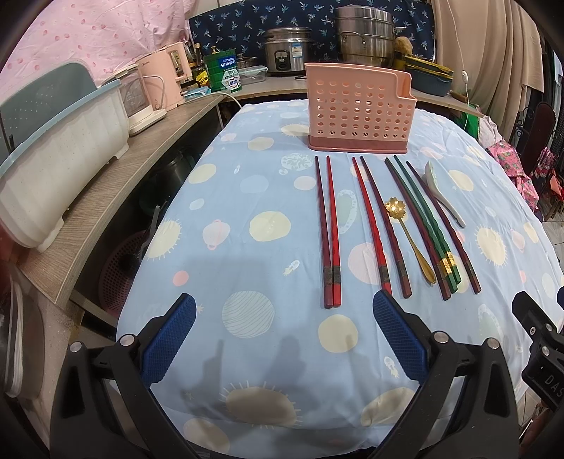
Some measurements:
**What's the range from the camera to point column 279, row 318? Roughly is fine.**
176 mm

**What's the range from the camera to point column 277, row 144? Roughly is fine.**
365 mm

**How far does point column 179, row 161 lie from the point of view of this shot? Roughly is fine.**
604 mm

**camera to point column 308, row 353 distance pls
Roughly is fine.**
153 mm

